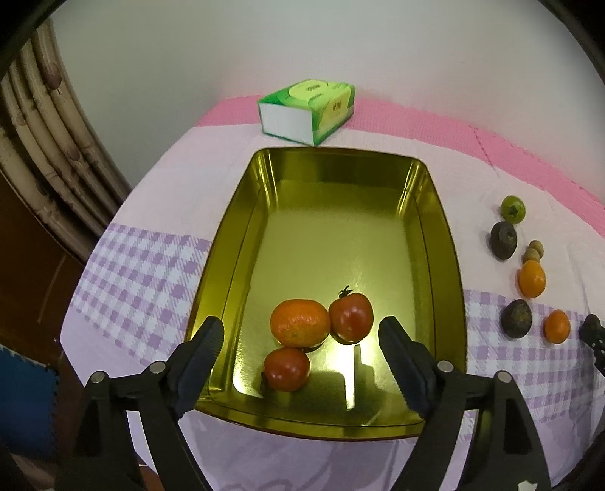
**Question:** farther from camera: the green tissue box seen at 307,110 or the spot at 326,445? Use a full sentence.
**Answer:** Comparing how far the green tissue box seen at 307,110 and the spot at 326,445 are from the camera, the farther is the green tissue box seen at 307,110.

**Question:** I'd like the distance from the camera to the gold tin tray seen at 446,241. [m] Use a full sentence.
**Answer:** From the lens, the gold tin tray seen at 446,241 is about 0.156 m away.

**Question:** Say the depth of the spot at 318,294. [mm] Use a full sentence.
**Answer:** The range from the camera to the spot at 318,294 is 187 mm.

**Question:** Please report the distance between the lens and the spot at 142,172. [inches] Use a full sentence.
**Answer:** The distance from the camera to the spot at 142,172 is 29.6 in.

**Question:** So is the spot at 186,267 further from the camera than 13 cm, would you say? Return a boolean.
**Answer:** True

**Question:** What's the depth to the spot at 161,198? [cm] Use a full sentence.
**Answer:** From the viewpoint of this photo, the spot at 161,198 is 27.1 cm away.

